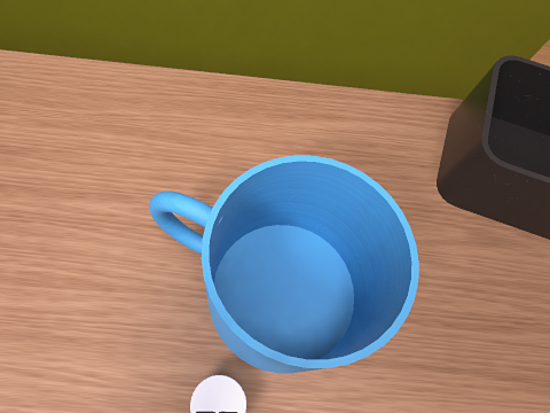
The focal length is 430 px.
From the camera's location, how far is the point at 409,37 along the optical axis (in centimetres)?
65.5

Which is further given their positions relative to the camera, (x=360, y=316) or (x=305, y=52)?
(x=305, y=52)

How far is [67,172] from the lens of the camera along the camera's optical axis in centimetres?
27.1

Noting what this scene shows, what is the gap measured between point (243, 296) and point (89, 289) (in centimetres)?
9.0

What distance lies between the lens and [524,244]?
288 mm

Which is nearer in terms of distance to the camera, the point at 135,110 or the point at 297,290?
the point at 297,290

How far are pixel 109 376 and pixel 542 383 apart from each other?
24.6cm

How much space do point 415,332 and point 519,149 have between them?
157mm

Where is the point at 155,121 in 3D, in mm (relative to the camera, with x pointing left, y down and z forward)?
(83, -59, 293)

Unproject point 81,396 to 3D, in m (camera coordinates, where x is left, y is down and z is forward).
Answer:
(0.103, 0.101, 0.224)

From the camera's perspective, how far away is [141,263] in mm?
254

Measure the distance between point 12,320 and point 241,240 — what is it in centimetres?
13.7

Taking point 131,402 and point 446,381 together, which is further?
point 446,381

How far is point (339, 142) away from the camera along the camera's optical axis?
303 millimetres

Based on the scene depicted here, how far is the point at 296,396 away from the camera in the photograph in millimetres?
237

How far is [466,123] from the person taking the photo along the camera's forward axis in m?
0.281

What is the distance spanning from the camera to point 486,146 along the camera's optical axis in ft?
0.809
